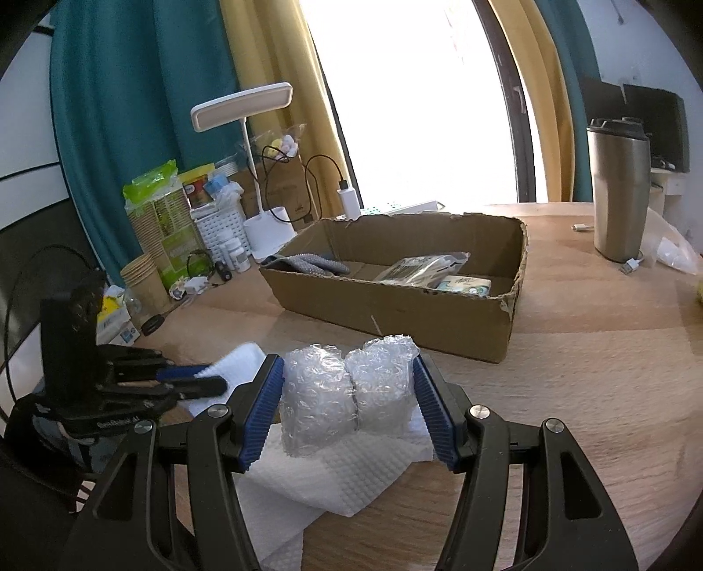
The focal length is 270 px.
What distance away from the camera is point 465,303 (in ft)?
0.517

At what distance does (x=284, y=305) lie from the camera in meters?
0.326

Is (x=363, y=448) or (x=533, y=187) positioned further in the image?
(x=533, y=187)

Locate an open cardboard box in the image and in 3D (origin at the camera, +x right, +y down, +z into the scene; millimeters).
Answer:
[395, 303], at (36, 12, 196)

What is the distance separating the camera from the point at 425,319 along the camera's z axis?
19.0cm

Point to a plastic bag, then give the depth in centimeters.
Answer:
(417,265), 24.6 centimeters

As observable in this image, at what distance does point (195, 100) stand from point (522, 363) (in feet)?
2.888

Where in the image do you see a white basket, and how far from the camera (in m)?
(219, 224), 0.501 m

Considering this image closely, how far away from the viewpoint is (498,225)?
0.229 metres

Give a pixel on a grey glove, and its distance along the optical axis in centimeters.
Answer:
(316, 263), 29.4 centimeters

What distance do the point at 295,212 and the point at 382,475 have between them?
553 millimetres

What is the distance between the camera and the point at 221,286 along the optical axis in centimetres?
45.6

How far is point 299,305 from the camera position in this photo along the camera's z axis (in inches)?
11.73

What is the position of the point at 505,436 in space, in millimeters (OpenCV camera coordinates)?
(46, 44, 61)

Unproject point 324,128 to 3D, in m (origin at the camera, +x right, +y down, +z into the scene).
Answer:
(-0.055, -0.382, 0.569)

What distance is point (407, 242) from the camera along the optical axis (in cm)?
30.6

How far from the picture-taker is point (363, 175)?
132.6 centimetres

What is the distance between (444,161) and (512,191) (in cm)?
38.1

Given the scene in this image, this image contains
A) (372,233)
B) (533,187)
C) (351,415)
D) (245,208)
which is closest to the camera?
(351,415)

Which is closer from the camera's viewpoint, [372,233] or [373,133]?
[372,233]

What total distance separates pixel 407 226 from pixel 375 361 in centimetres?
21.0

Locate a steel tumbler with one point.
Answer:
[619,189]

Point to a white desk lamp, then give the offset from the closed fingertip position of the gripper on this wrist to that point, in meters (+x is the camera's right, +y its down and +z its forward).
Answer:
(269, 231), offset (-0.152, -0.146, 0.381)
